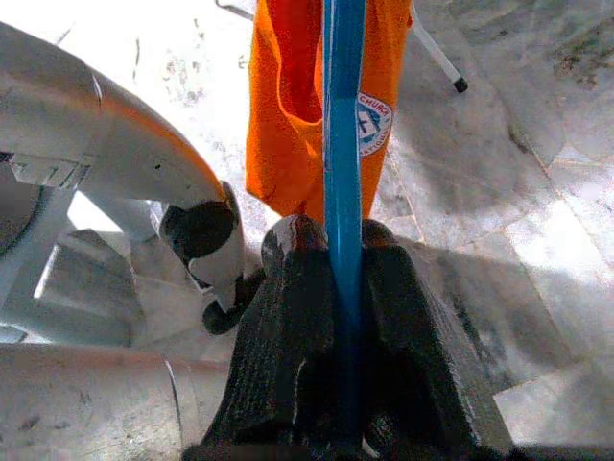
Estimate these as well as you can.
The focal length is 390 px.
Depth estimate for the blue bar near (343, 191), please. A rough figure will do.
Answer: 75 millimeters
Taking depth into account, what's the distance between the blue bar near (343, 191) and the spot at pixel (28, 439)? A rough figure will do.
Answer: 144 millimeters
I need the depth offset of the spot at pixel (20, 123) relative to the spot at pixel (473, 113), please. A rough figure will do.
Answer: -668 millimeters
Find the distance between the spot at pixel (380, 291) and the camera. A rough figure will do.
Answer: 66 millimeters
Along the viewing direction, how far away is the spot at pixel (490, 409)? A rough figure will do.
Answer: 58 millimeters
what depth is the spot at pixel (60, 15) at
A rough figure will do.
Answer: 1299 millimeters
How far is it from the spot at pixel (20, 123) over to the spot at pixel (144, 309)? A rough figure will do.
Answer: 632 millimeters
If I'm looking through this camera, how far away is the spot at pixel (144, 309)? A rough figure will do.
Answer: 808 millimeters
